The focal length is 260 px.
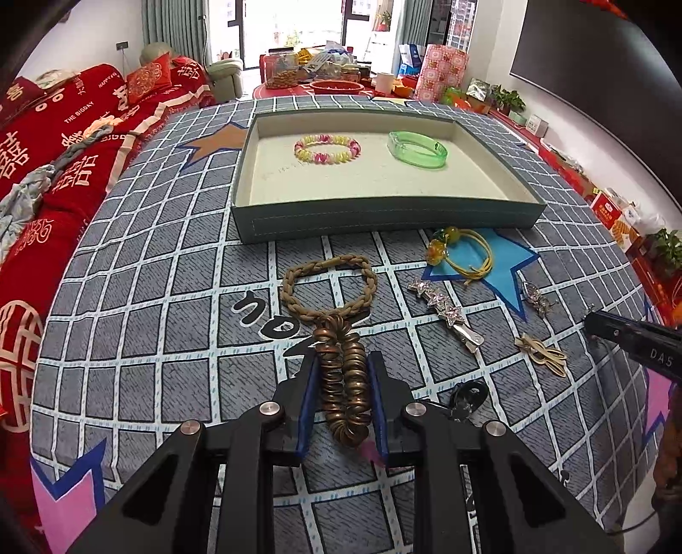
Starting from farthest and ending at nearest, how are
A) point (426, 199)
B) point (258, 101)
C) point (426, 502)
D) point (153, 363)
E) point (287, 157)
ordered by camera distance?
point (258, 101) → point (287, 157) → point (426, 199) → point (153, 363) → point (426, 502)

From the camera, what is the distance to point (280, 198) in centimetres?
21.2

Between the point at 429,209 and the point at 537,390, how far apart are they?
0.502 ft

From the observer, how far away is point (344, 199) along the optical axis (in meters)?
0.164

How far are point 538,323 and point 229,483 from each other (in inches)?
8.31

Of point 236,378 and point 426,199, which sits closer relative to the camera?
point 236,378

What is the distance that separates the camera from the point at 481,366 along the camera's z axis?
0.466 ft

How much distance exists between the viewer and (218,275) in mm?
166

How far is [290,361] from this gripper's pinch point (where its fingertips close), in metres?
0.030

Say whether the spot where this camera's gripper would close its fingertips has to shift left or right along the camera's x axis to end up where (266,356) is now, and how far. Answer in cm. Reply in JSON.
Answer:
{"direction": "left", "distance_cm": 4.3}

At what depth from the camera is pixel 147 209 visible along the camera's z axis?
208 mm

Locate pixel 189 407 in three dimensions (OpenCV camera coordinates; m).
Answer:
(-0.085, 0.063, 0.117)

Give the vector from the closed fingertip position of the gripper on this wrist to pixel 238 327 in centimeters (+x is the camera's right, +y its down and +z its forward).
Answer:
(-6.3, -1.3, 1.6)

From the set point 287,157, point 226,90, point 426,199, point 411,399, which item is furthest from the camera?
point 226,90

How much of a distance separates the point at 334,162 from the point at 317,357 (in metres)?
0.214

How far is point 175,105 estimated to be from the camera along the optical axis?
1041 millimetres

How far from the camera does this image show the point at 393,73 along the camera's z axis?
8.056 ft

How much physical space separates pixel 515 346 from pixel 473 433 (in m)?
0.117

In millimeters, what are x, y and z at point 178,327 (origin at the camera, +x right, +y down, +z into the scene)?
(-105, 23, 142)

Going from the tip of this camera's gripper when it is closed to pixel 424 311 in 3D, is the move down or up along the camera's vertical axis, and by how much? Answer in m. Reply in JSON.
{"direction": "up", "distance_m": 0.022}

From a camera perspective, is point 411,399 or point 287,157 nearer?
point 411,399

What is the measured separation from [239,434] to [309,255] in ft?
0.448

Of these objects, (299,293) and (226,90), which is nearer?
(299,293)

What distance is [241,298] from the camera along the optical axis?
157 mm

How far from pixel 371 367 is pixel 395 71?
12.011 ft

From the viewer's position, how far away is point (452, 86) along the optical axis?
1.843 metres

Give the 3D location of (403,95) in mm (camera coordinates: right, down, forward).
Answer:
(256, -847, 882)
